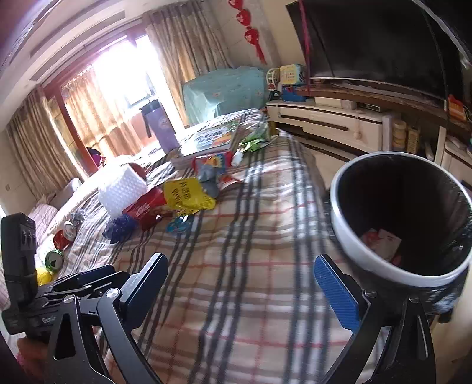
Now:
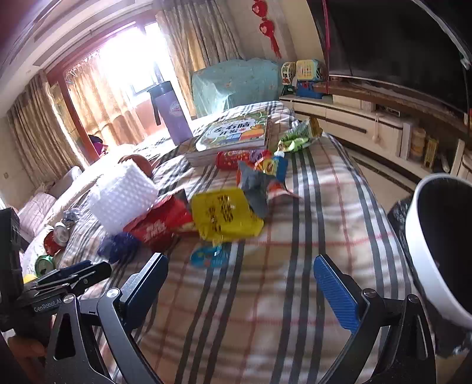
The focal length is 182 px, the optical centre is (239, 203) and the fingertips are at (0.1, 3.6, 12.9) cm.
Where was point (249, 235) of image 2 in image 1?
[203, 209]
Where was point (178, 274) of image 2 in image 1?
[158, 240]
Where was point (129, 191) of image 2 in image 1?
[126, 185]
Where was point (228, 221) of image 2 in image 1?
[186, 198]
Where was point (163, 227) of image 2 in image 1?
[148, 206]
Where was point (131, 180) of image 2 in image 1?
[127, 178]
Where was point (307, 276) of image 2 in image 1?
[240, 234]
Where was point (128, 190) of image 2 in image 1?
[125, 185]
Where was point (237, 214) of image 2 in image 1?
[193, 194]
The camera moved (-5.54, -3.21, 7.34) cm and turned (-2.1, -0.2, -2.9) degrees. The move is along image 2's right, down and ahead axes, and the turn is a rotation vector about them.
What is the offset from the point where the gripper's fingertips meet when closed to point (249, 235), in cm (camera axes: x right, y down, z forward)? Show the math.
Same point in image 1: (203, 209)
Lens distortion: small
Corrected for the turn = (203, 209) rotated by (2.1, 0.2, 2.9) degrees = (204, 201)
Shift in x = 204 − 249 = -45 px
Pixels from centre = 204 − 239 = -35 px
Depth = (focal length × move right − pixels from centre × move ahead) ÷ shift = (182 × (-5.54) − (-35) × 7.34) ÷ (-45) = (-1008.28 − (-256.9)) ÷ (-45) = -751.38 ÷ (-45) = 16.7 cm
Right of the camera = (x − centre x) × depth ÷ focal length = (249 − 239) × 16.7 ÷ 182 = 0.9 cm
Down from the camera = (y − centre y) × depth ÷ focal length = (235 − 203) × 16.7 ÷ 182 = 2.9 cm
From the fingertips = (right, down, depth) − fingertips = (0.9, 2.9, 16.7) − (0.1, 3.6, 12.9) = (0.8, -0.7, 3.8) cm
Between the fingers? no
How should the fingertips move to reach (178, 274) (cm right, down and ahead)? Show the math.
Same point in image 1: (158, 240)
Lens distortion: small
Corrected for the turn = (158, 240) rotated by (2.1, 0.2, 2.9) degrees = (158, 229)
Shift in y = 229 − 274 = -45 px
Pixels from centre = 229 − 203 = 26 px
Depth = (focal length × move down − pixels from centre × move ahead) ÷ shift = (182 × (-3.21) − 26 × 7.34) ÷ (-45) = (-584.22 − 190.84) ÷ (-45) = -775.06 ÷ (-45) = 17.2 cm
Right of the camera ≈ -6.3 cm
Down from the camera ≈ 7.5 cm
From the fingertips = (right, down, depth) − fingertips = (-6.3, 7.5, 17.2) − (0.1, 3.6, 12.9) = (-6.4, 3.9, 4.3) cm
Between the fingers? no
